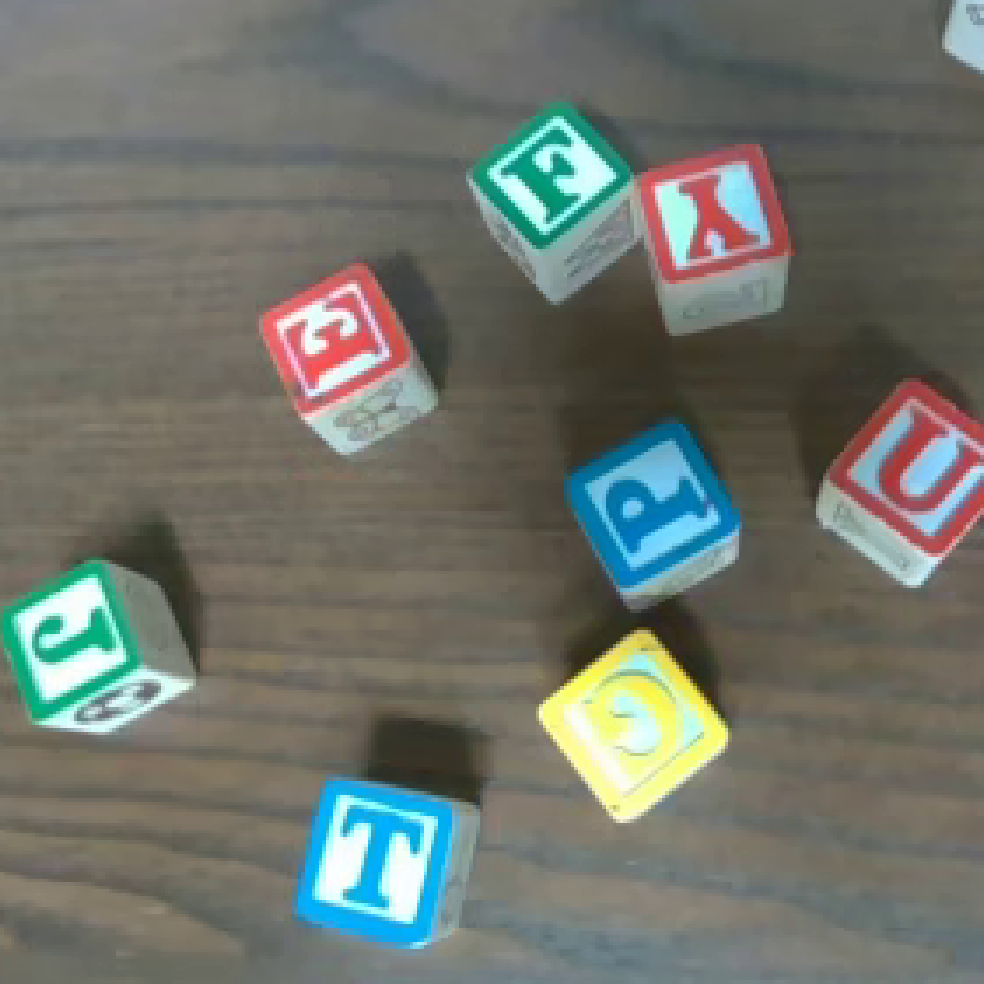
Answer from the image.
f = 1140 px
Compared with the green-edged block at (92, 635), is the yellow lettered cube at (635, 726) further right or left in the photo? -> right
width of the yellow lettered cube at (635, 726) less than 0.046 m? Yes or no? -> yes
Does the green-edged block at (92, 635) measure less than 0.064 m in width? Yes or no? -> yes
